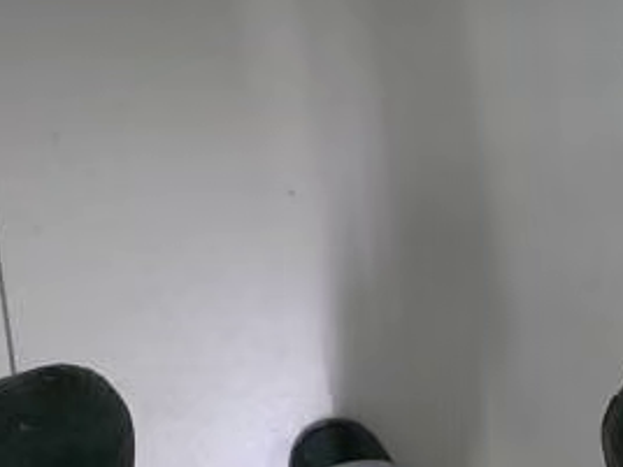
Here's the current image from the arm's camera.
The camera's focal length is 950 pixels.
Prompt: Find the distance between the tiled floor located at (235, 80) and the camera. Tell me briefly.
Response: 63.6 centimetres.

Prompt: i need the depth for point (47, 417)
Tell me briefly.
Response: About 8.5 centimetres from the camera.

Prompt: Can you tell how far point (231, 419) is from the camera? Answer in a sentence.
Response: Point (231, 419) sits about 62.2 centimetres away.

